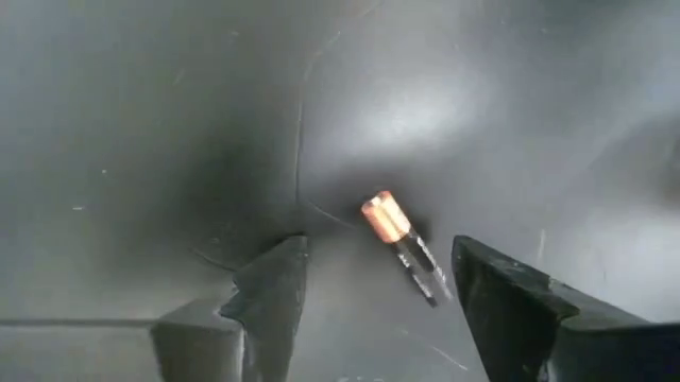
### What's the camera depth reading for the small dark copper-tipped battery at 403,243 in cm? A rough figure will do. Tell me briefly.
The small dark copper-tipped battery at 403,243 has a depth from the camera of 11 centimetres.

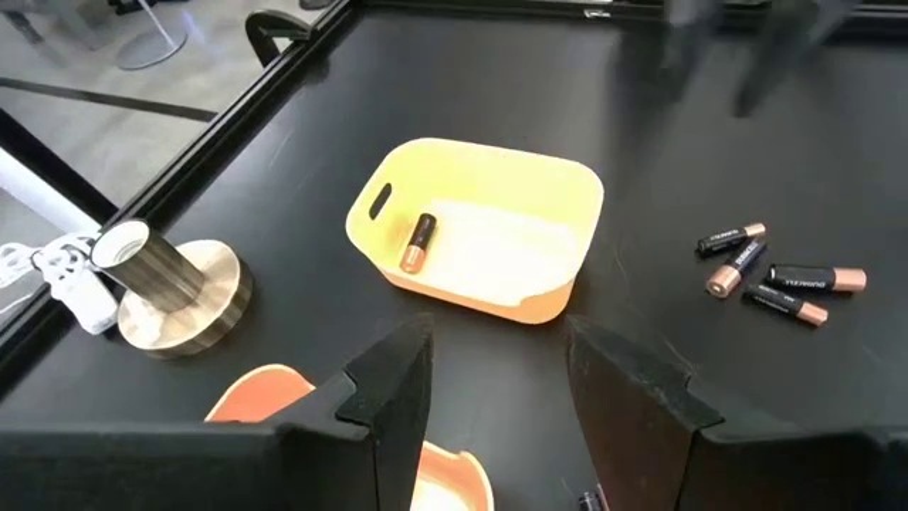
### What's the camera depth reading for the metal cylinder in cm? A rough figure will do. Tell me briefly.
The metal cylinder has a depth from the camera of 34 centimetres.

